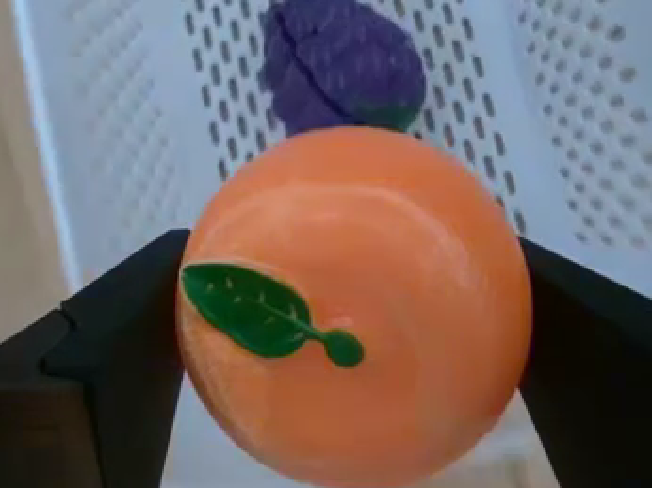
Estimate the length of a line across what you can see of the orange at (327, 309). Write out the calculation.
Physical size ≈ 4.7 cm
Edges: (178, 309), (530, 309)
Size in pixels = 530 - 178 = 352 px
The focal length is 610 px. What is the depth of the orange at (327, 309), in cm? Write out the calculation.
Depth = focal length × physical size / size in pixels = 610 × 4.7 / 352 = 8.1 cm
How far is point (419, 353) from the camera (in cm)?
7.5
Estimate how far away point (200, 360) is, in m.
0.080
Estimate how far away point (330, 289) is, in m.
0.076
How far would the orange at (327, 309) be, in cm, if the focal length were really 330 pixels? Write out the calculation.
Depth = focal length × physical size / size in pixels = 330 × 4.7 / 352 = 4.4 cm
